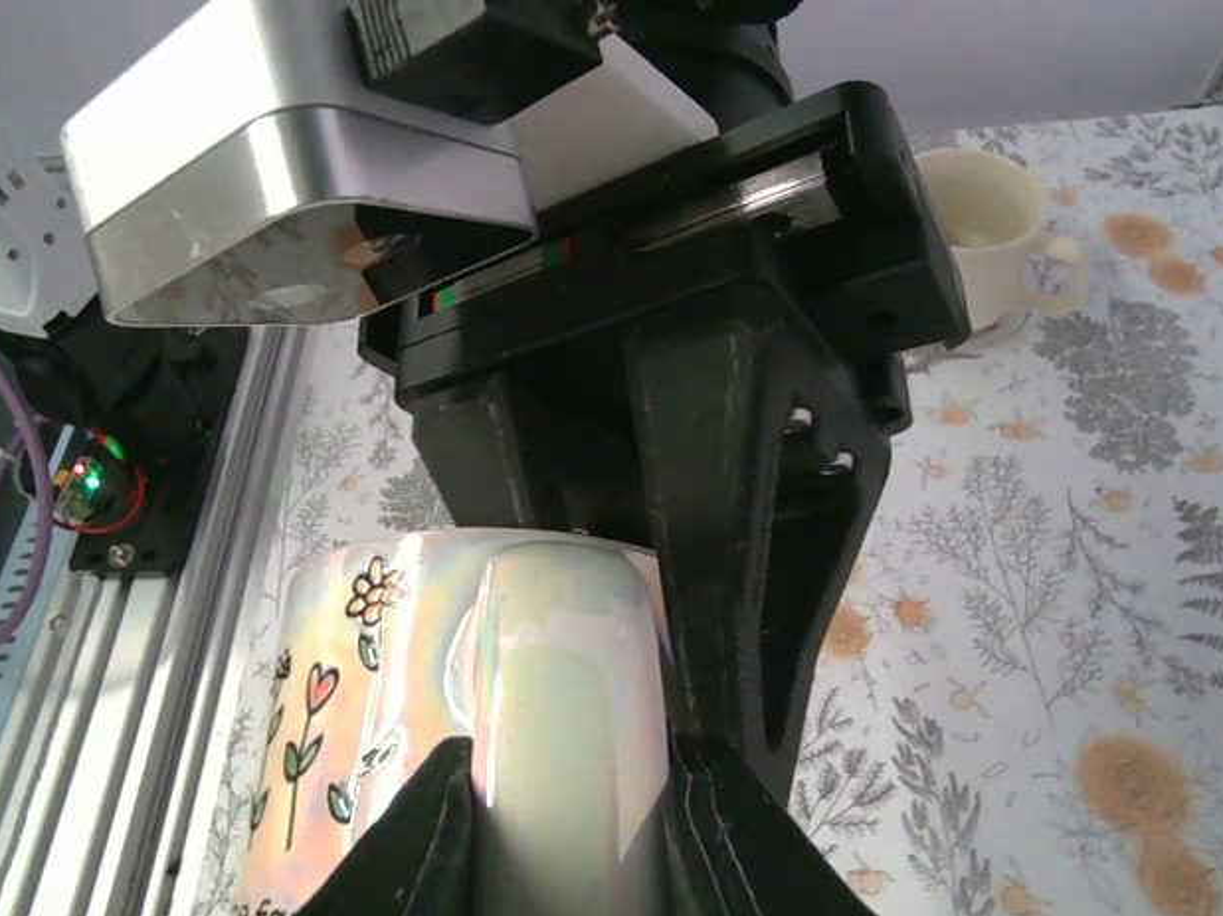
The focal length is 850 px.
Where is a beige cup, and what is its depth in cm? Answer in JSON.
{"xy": [988, 198], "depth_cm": 50.4}
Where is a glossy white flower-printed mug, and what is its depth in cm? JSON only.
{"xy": [475, 632], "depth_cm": 10.1}
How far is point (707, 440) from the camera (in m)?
0.118
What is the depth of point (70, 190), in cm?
39.9
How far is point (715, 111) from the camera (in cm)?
14.6
